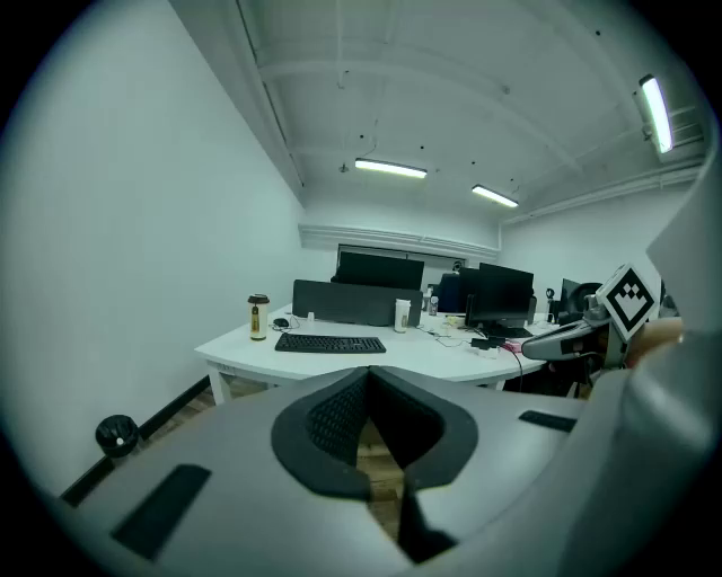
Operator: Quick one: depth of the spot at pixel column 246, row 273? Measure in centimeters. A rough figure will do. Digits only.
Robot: 167
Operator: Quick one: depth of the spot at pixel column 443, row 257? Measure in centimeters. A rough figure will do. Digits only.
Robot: 394
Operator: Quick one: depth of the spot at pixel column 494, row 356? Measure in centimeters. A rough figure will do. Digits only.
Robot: 62
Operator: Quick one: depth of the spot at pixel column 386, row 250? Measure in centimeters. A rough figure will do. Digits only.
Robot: 390
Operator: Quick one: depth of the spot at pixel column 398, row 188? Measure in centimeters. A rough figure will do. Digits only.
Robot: 372
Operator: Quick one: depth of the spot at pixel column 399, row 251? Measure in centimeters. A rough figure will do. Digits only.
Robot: 388
